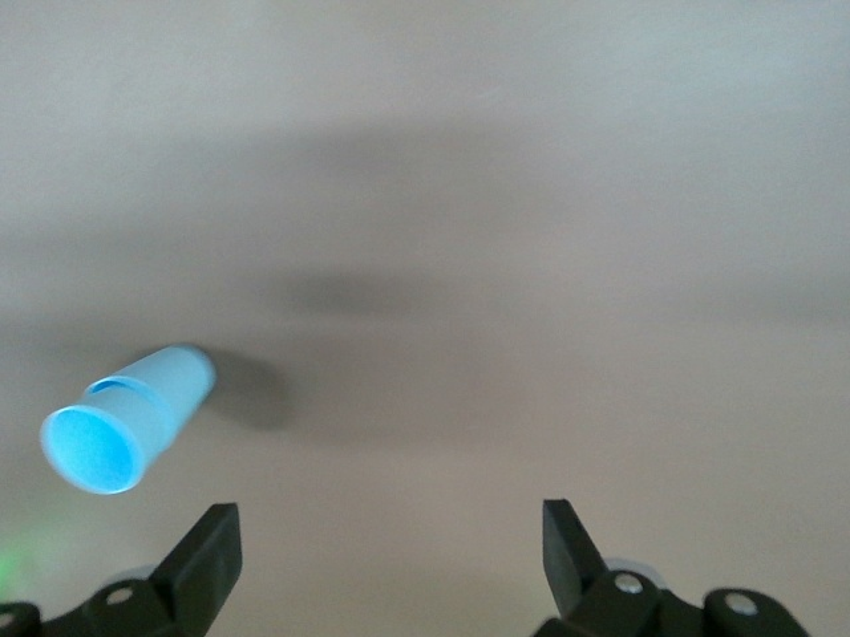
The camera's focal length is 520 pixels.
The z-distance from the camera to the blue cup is 15.1 inches.
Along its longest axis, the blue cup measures 5.7 inches.
